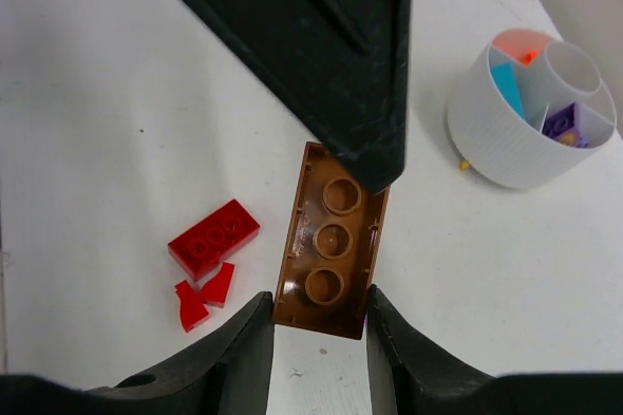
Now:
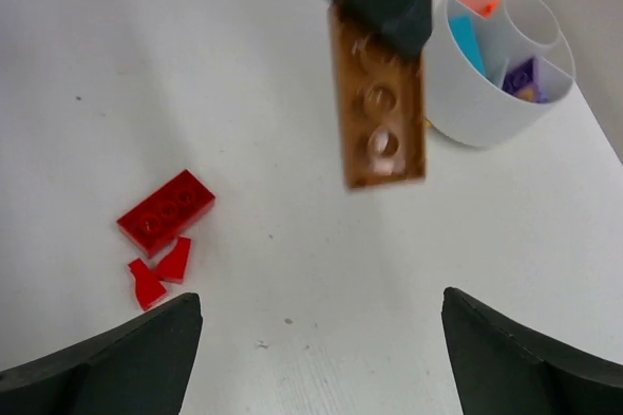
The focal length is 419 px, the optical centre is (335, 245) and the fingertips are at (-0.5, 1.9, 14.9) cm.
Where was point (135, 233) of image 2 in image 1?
[184, 257]
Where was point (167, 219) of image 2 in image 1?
[214, 245]
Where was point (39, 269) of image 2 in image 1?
[96, 285]
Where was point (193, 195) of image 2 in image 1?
[239, 224]
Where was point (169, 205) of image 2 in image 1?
[217, 231]
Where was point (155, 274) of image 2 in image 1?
[199, 296]
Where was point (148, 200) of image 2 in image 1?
[197, 225]
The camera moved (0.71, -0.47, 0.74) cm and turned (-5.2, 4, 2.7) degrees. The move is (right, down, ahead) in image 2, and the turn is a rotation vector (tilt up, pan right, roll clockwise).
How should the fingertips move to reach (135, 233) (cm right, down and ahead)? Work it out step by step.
Match in image 1: (184, 257)
Lens distortion: small
Corrected for the turn = (184, 257) rotated by (5.2, -4, -2.7) degrees = (150, 227)
Disparity in x = 150 - 135 = 15 px
Pixels from centre = 150 - 335 = -185 px
Depth = (focal length · move right - pixels from centre · move ahead) / disparity = (419 · 0.71 - (-185) · 0.74) / 15 = (297.49 - (-136.9)) / 15 = 434.39 / 15 = 29.0 cm
Right of the camera = (x - centre x) · depth / focal length = (135 - 335) · 29.0 / 419 = -13.8 cm
Down from the camera = (y - centre y) · depth / focal length = (233 - 245) · 29.0 / 419 = -0.8 cm
Offset = (right, down, depth) - fingertips = (-13.8, -0.8, 29.0) - (-0.5, 1.9, 14.9) = (-13.3, -2.7, 14.1) cm
If I closed now, would that point be between the fingertips? no
